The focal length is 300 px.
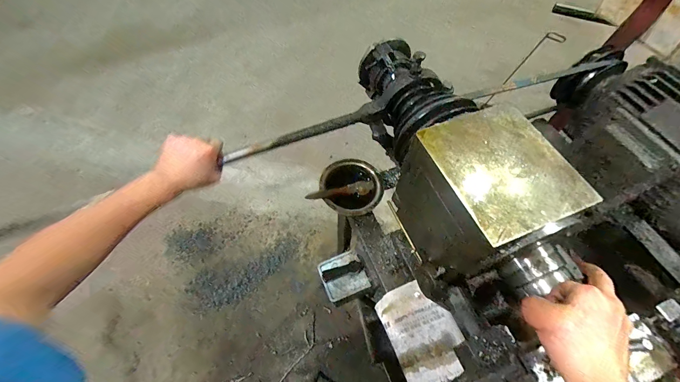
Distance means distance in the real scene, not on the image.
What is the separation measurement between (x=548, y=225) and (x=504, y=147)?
109 millimetres

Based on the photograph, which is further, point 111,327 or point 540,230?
point 111,327

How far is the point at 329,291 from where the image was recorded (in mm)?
637

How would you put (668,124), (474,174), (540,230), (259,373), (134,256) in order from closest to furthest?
(540,230) < (474,174) < (668,124) < (259,373) < (134,256)

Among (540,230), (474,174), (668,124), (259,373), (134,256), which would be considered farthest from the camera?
(134,256)

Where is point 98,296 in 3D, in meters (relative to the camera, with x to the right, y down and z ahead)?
(-0.980, 0.428, 1.225)

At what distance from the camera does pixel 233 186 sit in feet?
4.923

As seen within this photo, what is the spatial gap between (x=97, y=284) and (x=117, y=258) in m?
0.121

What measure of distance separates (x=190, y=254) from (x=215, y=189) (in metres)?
0.321

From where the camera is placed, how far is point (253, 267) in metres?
1.345

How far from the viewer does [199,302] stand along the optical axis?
4.204 feet

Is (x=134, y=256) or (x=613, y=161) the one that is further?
(x=134, y=256)

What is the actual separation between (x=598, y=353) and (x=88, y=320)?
157.7 cm

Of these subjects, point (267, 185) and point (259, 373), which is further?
point (267, 185)

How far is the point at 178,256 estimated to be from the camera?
137.8 centimetres

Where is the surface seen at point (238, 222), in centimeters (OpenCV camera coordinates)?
(-48.5, 14.8, 143.9)

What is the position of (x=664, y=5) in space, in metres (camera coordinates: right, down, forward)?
(0.652, -0.372, 0.606)

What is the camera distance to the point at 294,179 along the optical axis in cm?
154.7

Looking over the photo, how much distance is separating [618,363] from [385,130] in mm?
395

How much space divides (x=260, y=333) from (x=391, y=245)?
2.808 ft

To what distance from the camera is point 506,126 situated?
40.2 centimetres

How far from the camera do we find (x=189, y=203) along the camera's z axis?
1407 millimetres

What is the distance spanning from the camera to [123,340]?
3.904 feet
